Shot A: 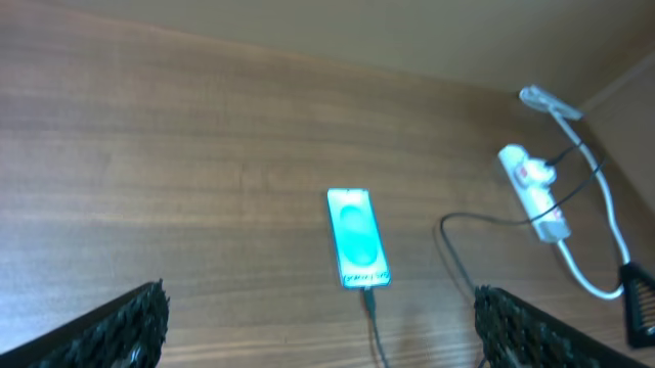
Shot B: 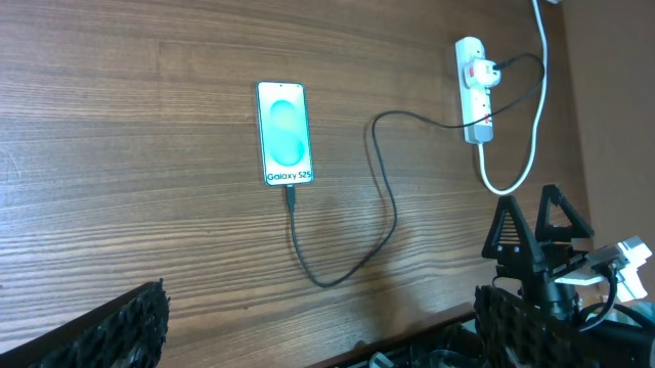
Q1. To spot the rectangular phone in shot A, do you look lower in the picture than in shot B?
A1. yes

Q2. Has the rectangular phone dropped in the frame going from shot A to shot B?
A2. no

